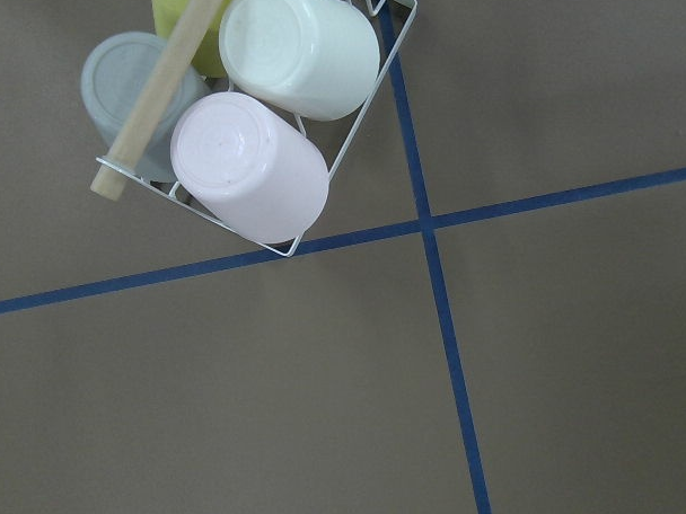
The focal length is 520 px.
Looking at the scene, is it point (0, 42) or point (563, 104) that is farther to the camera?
point (0, 42)

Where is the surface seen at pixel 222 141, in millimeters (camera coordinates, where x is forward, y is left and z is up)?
(260, 59, 57)

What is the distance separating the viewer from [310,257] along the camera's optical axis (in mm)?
417

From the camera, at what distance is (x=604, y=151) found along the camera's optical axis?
40.9cm

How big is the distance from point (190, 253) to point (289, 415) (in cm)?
15.1

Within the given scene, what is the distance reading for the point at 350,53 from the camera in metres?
0.294

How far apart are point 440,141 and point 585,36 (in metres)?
0.141

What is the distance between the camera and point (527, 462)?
39.6cm

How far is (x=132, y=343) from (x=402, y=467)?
234 millimetres

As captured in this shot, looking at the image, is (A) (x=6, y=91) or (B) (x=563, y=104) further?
(A) (x=6, y=91)

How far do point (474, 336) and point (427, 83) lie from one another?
204 millimetres

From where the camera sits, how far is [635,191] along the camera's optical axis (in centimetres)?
40.6

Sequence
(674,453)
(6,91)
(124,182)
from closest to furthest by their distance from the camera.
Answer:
(124,182)
(674,453)
(6,91)

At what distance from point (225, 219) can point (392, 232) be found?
0.529 feet

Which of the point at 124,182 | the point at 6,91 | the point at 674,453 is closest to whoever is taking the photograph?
the point at 124,182

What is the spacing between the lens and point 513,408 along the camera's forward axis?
1.311 ft

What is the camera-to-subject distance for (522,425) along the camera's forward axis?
1.306ft

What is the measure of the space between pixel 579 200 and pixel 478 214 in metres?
0.078

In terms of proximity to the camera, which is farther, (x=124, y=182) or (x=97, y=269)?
(x=97, y=269)

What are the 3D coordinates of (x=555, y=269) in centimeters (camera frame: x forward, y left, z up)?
(40.5, -16.5, -1.0)

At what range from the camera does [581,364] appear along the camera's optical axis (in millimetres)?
399

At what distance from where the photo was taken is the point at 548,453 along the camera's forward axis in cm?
39.6

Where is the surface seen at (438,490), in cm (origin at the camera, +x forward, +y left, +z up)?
(39.9, -7.3, -18.0)
